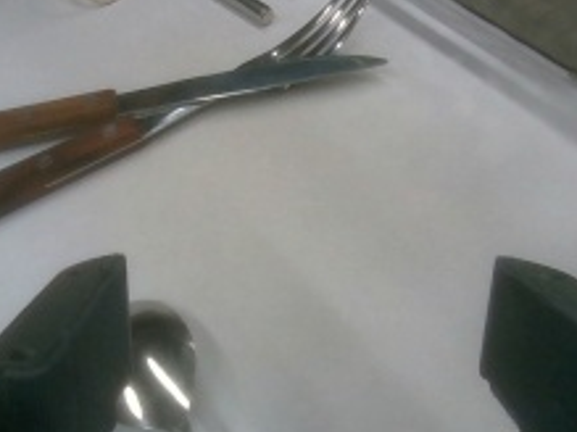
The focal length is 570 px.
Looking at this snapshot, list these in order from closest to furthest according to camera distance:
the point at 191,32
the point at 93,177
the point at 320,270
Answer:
the point at 320,270 → the point at 93,177 → the point at 191,32

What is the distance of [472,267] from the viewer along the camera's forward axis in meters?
0.189

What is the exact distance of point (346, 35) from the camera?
9.53 inches

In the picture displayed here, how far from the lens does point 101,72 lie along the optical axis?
0.817 feet

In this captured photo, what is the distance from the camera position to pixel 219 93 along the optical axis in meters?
0.227

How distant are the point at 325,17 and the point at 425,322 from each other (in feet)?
0.443

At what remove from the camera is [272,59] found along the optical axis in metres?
0.243

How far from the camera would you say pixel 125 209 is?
0.683 ft

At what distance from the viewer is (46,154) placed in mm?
210

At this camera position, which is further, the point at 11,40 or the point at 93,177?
the point at 11,40

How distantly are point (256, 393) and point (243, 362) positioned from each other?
0.011 metres

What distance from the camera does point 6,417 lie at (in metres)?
0.061

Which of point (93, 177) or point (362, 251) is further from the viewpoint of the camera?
point (93, 177)

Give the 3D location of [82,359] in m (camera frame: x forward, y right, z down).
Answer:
(0.075, -0.028, 0.019)

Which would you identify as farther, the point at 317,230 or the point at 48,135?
the point at 48,135

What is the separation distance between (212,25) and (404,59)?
0.087 m

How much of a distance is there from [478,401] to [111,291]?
0.120m

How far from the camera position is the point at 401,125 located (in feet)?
0.732

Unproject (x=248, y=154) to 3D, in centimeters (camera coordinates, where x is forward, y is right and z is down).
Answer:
(22.0, -1.5, -2.3)

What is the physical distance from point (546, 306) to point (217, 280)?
0.123m

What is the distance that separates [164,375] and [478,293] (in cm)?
10.1

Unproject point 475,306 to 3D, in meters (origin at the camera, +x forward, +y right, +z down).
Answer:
(0.181, 0.058, 0.029)

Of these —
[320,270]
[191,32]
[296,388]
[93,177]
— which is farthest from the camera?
[191,32]
